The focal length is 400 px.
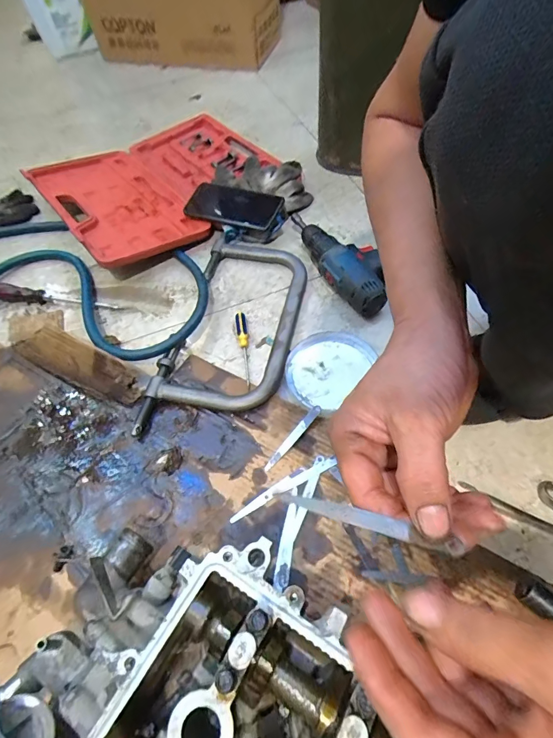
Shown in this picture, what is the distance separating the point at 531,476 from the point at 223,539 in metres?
0.34

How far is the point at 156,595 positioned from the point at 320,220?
0.60m

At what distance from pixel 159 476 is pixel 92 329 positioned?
0.24 metres

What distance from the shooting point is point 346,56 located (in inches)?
25.37

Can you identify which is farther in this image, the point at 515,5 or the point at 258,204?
the point at 258,204

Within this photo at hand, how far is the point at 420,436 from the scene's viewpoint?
0.645 ft

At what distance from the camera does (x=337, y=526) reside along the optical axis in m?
0.42

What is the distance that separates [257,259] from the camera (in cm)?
65.0

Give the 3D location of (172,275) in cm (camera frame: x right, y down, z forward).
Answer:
(-16.8, -15.0, 64.2)

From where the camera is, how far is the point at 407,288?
25.4cm

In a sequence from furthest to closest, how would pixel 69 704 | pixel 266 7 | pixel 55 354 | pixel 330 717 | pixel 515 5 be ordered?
pixel 266 7
pixel 55 354
pixel 69 704
pixel 330 717
pixel 515 5

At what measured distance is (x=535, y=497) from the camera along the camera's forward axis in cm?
42.4

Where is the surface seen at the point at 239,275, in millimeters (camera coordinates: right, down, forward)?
(-60, -151, 644)

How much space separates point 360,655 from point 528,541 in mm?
322

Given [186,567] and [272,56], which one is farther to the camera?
[272,56]

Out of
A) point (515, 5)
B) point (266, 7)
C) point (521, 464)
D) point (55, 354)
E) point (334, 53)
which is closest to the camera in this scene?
point (515, 5)

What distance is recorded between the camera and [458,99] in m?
0.19

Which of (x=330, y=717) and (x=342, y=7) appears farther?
(x=342, y=7)

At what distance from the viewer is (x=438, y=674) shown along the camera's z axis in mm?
175

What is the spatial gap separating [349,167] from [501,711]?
771 mm

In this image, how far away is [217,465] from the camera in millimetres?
466

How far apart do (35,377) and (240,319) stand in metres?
0.29

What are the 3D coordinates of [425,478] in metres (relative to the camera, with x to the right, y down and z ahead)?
(0.072, 0.052, 0.191)
